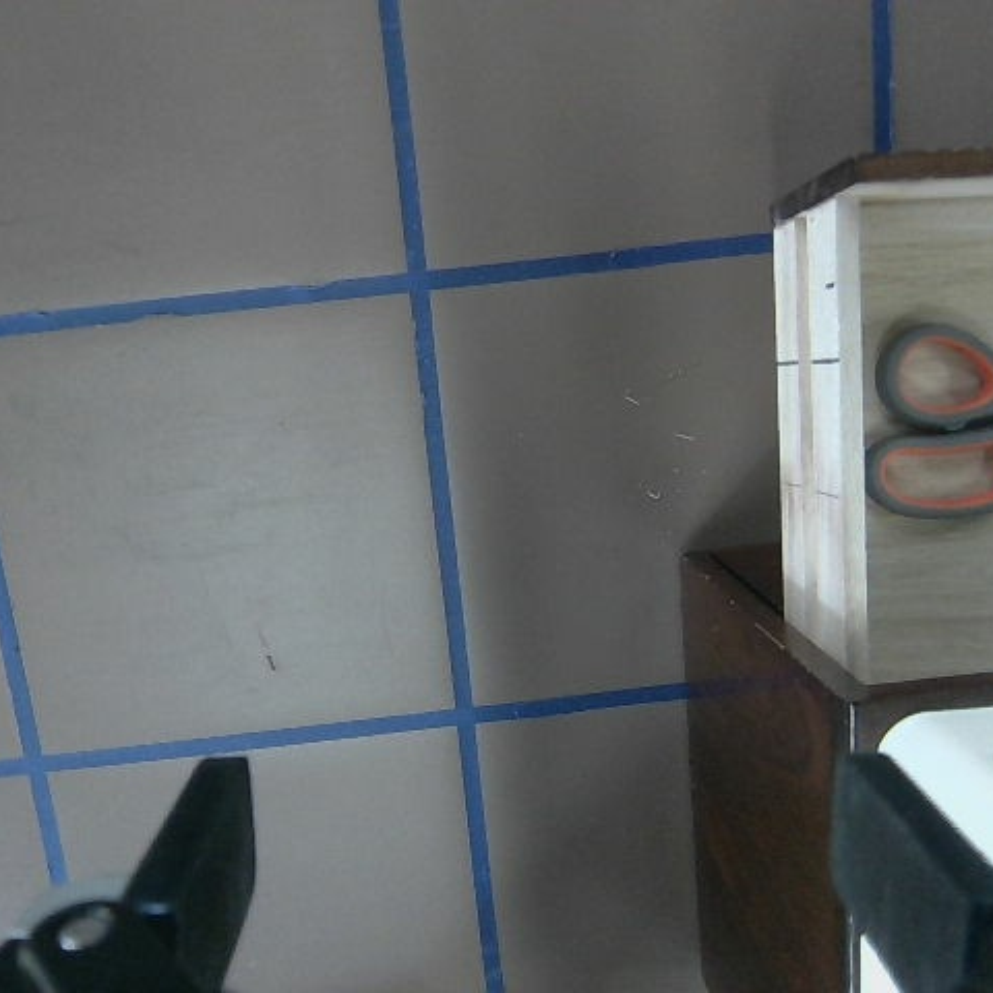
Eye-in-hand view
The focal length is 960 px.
What horizontal-and-vertical displacement aligns the gripper with the handle at (965,474)? Use a full sentence.

Depth aside, aligning with the handle at (965,474) needs a move of 19.4 cm to the right and 4.3 cm up.

what is distance of the handle at (965,474) to the camera
Use a full sentence.

The handle at (965,474) lies at roughly 39.4 cm from the camera.

